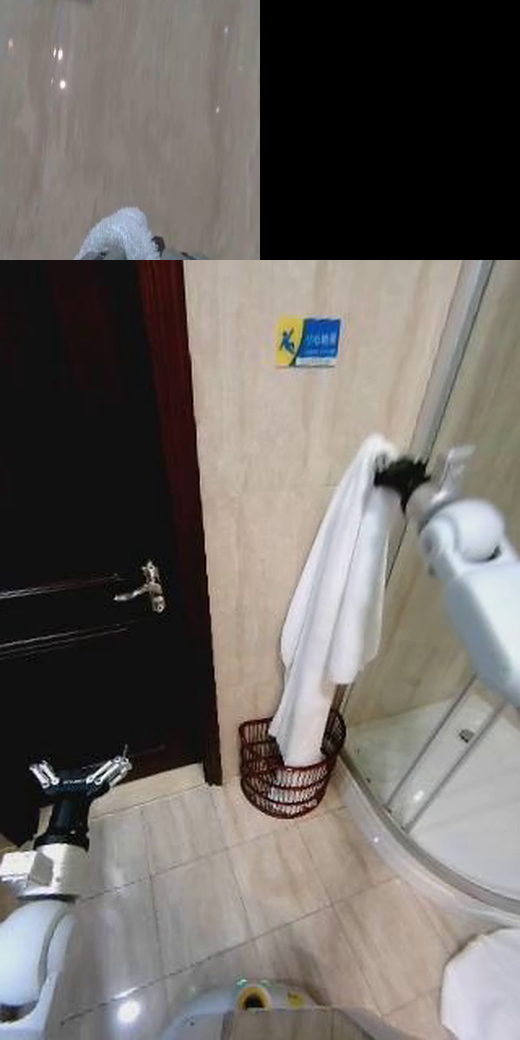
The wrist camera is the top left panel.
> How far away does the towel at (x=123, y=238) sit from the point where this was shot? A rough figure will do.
16 cm
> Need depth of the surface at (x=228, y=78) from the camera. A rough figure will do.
33 cm
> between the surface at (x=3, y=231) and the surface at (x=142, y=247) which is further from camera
The surface at (x=3, y=231)
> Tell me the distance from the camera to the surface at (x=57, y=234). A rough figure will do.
29 cm
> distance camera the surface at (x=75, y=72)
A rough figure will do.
30 cm
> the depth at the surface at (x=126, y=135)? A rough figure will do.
30 cm
